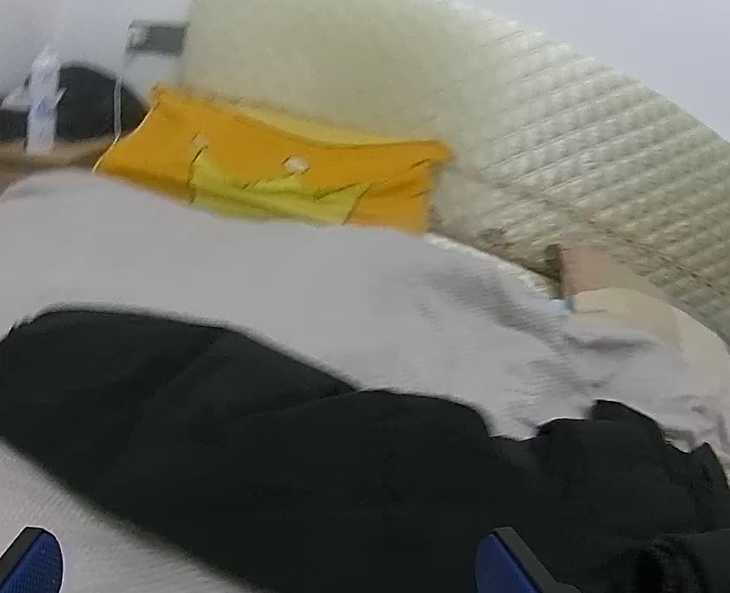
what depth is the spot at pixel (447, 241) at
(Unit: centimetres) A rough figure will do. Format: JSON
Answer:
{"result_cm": 105}
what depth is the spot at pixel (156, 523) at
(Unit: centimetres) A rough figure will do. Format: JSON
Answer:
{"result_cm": 25}
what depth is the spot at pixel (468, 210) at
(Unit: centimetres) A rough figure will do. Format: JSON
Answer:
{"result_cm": 108}
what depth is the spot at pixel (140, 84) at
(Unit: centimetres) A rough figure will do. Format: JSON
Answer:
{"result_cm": 114}
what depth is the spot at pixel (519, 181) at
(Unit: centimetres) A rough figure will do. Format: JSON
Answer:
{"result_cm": 105}
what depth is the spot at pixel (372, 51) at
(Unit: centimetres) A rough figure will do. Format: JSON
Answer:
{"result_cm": 97}
